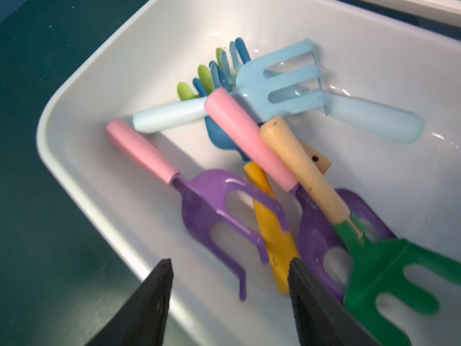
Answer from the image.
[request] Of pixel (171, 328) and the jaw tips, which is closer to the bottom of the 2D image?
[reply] Pixel (171, 328) is closer to the bottom edge than the jaw tips.
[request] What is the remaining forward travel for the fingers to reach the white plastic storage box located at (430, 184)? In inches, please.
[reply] The axial distance from the jaws to the white plastic storage box located at (430, 184) is 4 inches.
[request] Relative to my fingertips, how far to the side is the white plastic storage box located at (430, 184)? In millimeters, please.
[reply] Laterally, the white plastic storage box located at (430, 184) lies away from the gripper tips by 186 millimeters to the right.
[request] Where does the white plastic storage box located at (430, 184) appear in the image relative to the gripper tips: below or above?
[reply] In the image, the white plastic storage box located at (430, 184) is above the gripper tips.
